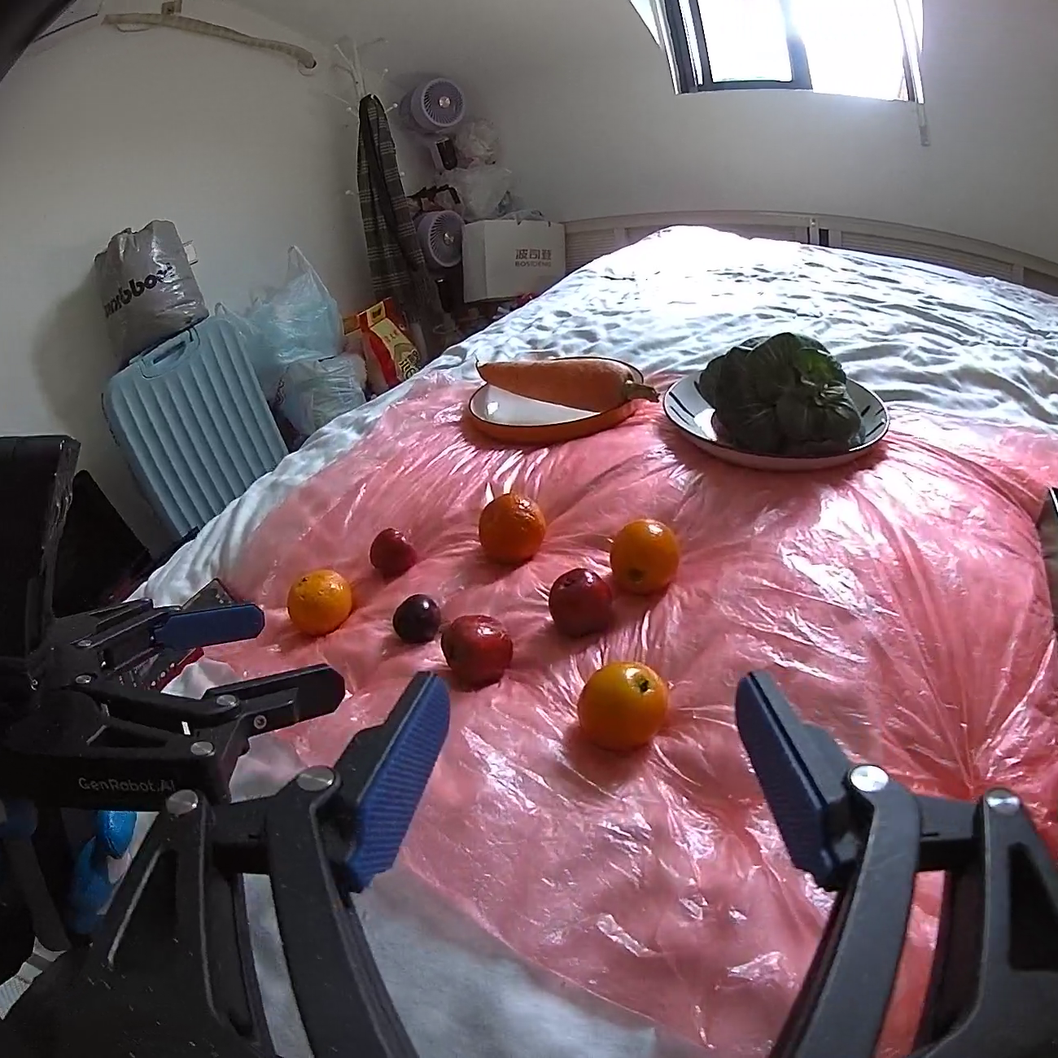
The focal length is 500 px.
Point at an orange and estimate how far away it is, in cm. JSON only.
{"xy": [623, 705], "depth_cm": 19.0}
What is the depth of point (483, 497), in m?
0.36
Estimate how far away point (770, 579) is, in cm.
24.7
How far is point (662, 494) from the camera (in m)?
0.33
